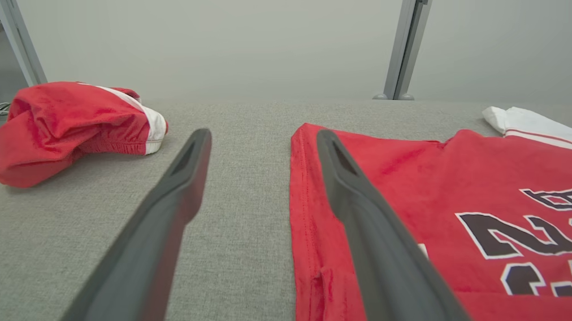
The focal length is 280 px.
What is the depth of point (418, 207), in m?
0.235
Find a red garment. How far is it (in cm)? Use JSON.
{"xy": [73, 119], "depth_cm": 26.3}
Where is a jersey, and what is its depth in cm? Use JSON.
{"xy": [512, 204], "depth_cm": 23.7}
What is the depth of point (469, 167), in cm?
27.0
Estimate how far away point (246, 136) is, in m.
0.345
